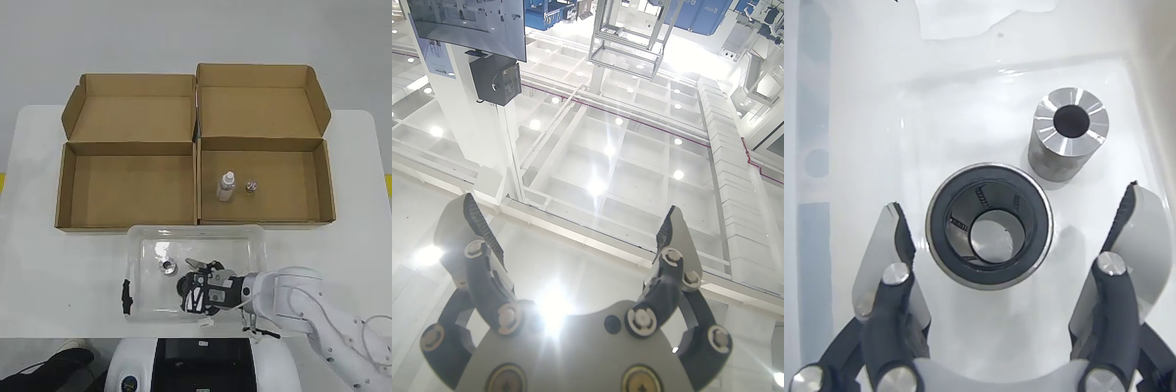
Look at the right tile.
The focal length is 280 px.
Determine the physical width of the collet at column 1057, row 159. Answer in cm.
roughly 3.6 centimetres
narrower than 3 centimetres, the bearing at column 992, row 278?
no
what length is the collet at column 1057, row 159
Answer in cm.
roughly 5.6 centimetres
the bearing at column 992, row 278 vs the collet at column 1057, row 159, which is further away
the collet
